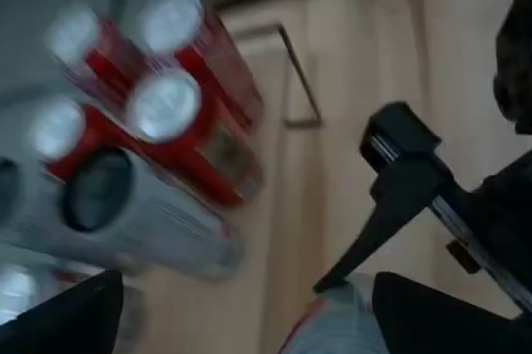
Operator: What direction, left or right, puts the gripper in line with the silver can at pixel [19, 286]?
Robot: left
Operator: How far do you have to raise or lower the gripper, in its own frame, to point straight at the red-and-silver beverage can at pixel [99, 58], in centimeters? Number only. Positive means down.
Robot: -7.1
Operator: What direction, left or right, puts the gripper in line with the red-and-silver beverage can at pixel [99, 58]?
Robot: left
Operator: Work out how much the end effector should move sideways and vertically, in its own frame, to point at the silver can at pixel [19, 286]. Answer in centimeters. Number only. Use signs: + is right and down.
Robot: -14.4, 7.6
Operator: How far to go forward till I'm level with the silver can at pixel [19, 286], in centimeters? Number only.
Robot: 13.9
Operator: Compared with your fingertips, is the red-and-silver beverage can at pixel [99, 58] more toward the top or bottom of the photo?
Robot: top
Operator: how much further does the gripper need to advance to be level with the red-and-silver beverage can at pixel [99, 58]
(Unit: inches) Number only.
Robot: 9.1
